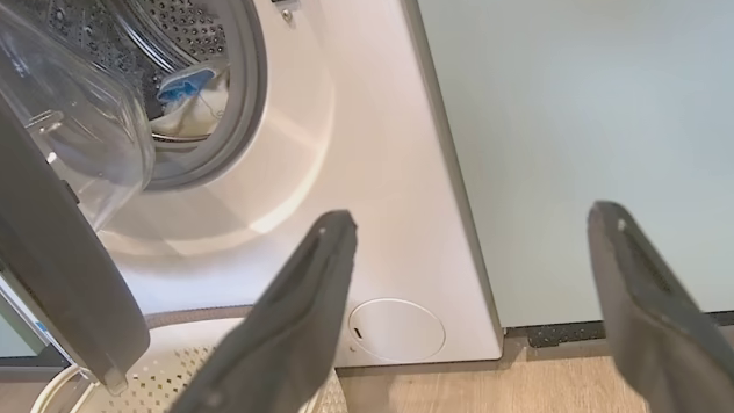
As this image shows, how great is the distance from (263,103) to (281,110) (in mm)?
18

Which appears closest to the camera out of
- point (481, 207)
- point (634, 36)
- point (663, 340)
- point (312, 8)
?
point (663, 340)

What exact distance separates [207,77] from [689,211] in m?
0.532

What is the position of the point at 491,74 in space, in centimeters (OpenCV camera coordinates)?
(9.6, -10.3, 42.8)

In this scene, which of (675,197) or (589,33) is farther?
(675,197)

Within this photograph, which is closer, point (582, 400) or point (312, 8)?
point (312, 8)

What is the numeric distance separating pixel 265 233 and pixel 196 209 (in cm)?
7.9

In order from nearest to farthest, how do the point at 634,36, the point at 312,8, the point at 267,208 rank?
the point at 634,36, the point at 312,8, the point at 267,208

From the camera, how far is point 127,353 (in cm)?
35.9

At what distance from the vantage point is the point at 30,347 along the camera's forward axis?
0.850 metres

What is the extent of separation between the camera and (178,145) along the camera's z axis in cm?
62.1

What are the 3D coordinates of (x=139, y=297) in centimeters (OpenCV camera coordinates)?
(-25.4, 10.2, 71.3)

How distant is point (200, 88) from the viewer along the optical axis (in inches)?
27.06

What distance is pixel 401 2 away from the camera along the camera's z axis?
41.1cm

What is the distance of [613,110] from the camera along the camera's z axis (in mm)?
421

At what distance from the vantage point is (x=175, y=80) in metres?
0.689

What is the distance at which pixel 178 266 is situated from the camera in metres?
0.666

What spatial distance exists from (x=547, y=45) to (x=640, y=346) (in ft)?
1.200

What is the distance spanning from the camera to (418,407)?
2.173 feet

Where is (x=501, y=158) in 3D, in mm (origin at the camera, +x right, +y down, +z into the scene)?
(114, -40, 474)

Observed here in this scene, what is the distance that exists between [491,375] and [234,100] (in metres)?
0.414

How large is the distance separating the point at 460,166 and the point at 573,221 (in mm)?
117
